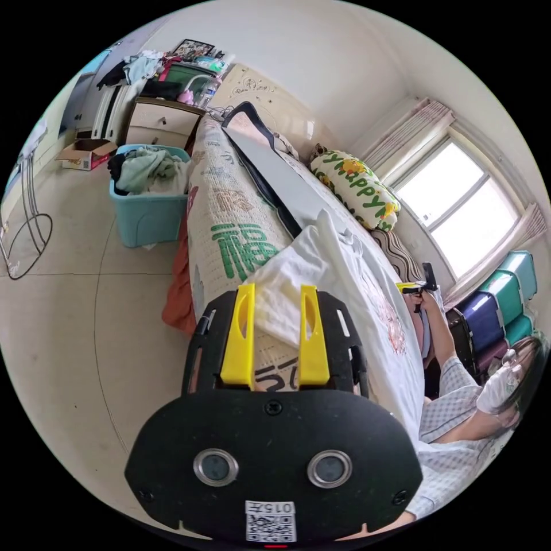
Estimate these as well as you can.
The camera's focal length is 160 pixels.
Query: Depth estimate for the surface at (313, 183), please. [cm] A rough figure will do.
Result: approximately 110 cm
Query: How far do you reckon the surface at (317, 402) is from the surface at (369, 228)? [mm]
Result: approximately 1795 mm
